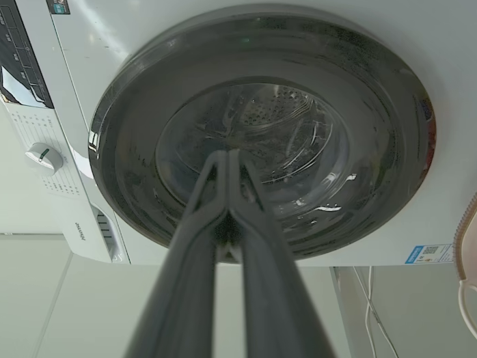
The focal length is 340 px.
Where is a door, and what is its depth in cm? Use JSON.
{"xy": [268, 132], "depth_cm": 53.7}
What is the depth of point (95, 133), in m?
0.437
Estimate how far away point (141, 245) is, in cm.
67.2
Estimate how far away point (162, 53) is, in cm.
36.4
